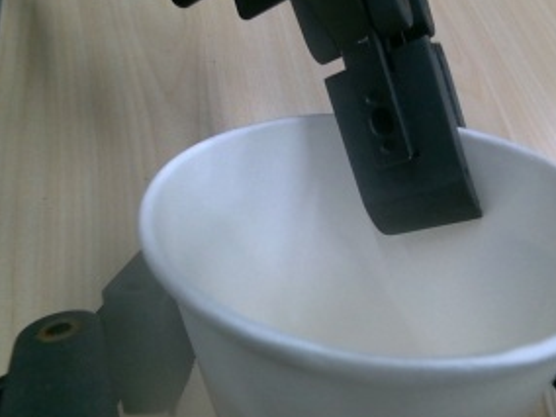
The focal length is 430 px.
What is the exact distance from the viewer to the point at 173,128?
20.0 centimetres

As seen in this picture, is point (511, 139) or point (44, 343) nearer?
point (44, 343)

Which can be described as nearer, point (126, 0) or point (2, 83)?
point (2, 83)

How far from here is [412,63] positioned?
85 millimetres

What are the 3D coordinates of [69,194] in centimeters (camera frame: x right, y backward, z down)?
(-8.2, -17.7, -0.5)

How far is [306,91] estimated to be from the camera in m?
0.228

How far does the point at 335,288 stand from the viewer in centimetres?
9.6

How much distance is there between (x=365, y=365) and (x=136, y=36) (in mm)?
224

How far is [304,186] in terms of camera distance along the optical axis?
0.303 ft

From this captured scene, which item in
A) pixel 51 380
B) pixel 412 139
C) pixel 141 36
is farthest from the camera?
pixel 141 36

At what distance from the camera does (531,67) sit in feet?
0.940

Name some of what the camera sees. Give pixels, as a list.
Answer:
- cup (374, 300)

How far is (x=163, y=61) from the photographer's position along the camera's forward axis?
0.219 m

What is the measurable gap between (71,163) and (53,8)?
9.4cm

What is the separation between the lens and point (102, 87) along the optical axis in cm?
20.6

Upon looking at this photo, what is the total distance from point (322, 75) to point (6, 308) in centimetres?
18.0

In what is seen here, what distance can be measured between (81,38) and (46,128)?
0.057m

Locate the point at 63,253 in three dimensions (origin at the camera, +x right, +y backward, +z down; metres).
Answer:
(-0.079, -0.166, 0.017)
